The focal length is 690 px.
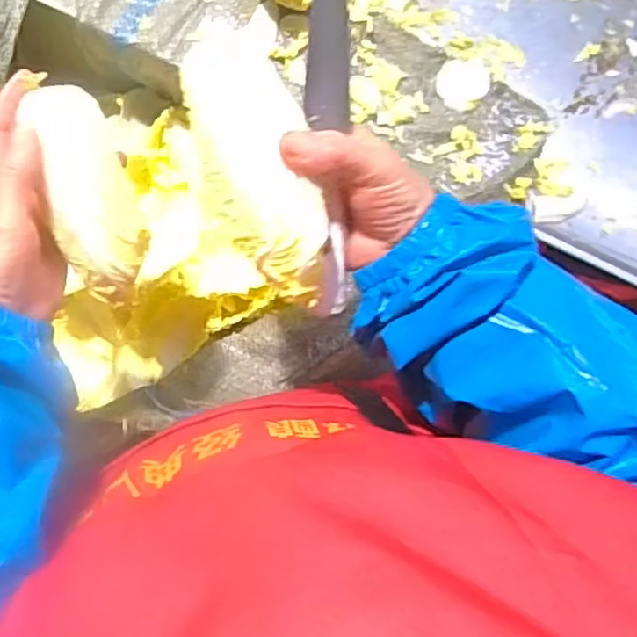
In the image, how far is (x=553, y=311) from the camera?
14.27 inches

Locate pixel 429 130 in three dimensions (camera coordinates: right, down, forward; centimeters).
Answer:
(8.3, -15.5, 57.6)

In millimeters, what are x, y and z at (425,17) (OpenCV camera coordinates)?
(83, -254, 585)

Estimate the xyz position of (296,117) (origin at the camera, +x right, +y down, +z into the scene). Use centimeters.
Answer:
(-1.5, -11.0, 36.7)

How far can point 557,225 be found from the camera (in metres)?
0.591

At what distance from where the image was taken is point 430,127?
57.8cm

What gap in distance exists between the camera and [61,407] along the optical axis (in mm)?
371

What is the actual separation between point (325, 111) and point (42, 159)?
159 mm

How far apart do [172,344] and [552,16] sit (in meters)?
0.422

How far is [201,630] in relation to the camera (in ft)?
0.664

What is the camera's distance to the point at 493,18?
23.46 inches

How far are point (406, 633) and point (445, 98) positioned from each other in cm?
47.9

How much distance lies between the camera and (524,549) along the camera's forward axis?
0.242 metres

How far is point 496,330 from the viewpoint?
370mm

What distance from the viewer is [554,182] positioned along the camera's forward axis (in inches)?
23.17

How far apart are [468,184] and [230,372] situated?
0.246m
